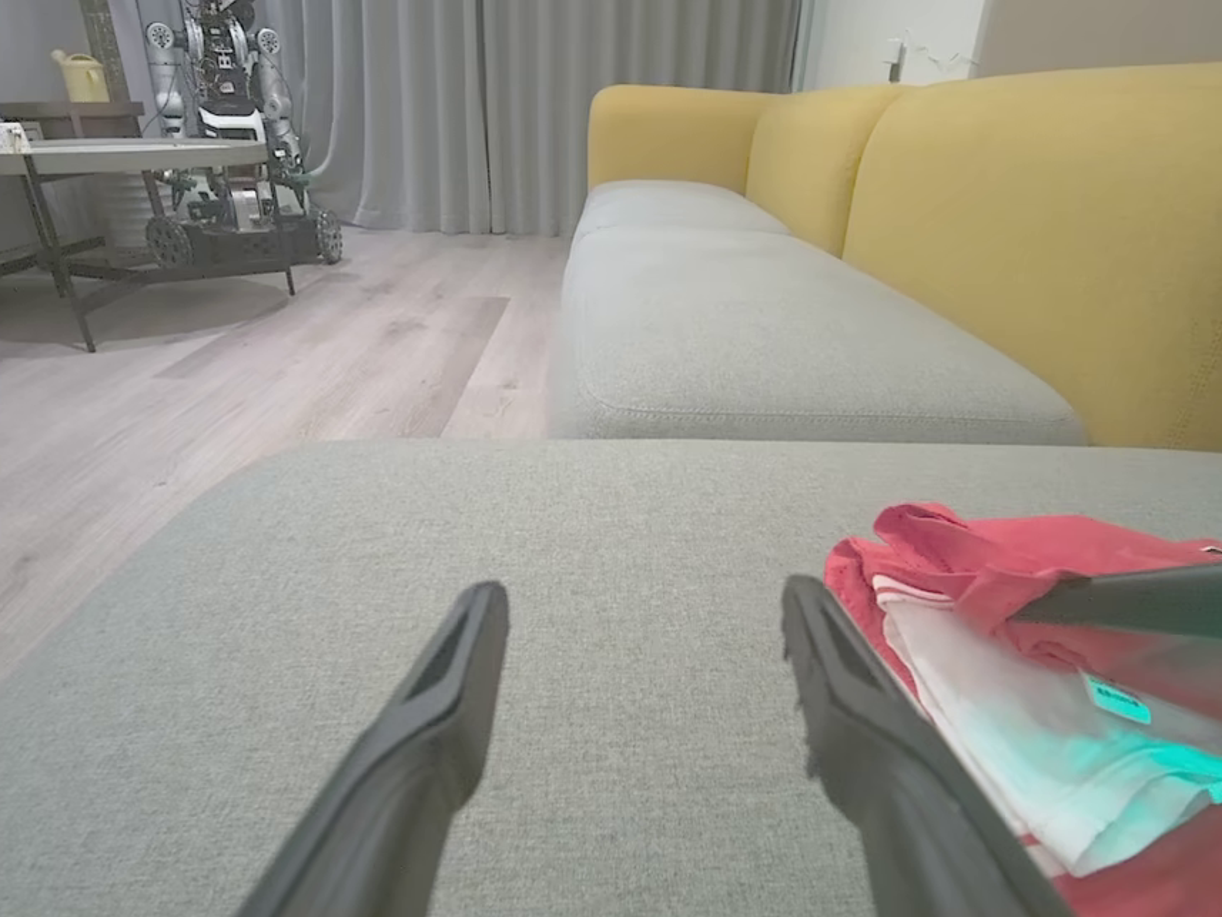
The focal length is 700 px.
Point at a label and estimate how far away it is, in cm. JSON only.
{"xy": [1112, 699], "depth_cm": 24.6}
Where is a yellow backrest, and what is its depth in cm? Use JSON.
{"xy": [1092, 207], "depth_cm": 77.3}
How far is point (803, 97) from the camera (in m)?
2.136
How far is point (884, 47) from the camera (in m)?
2.141
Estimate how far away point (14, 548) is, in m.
0.980
